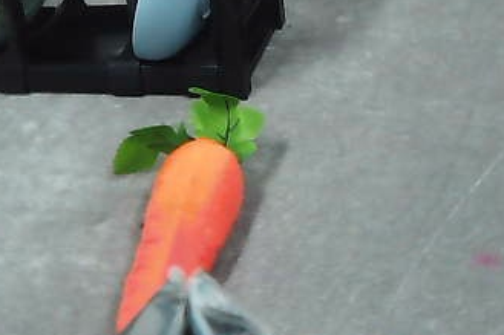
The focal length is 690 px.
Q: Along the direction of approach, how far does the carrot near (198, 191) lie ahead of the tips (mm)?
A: 171 millimetres
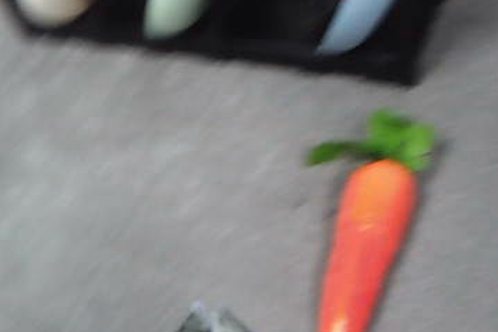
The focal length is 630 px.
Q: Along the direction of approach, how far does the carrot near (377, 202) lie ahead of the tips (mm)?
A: 248 millimetres
